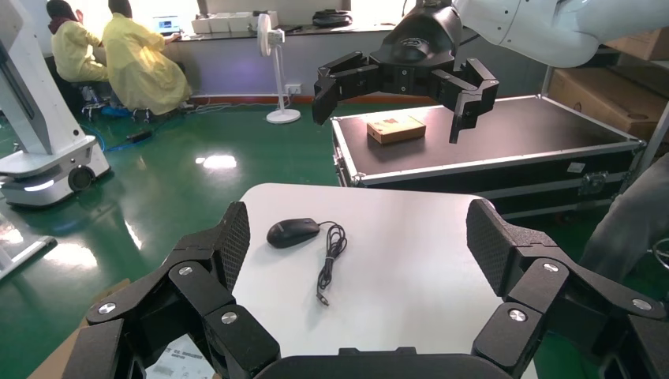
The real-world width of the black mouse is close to 0.05 m.
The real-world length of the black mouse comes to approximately 0.10 m.
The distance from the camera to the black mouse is 0.69 m.
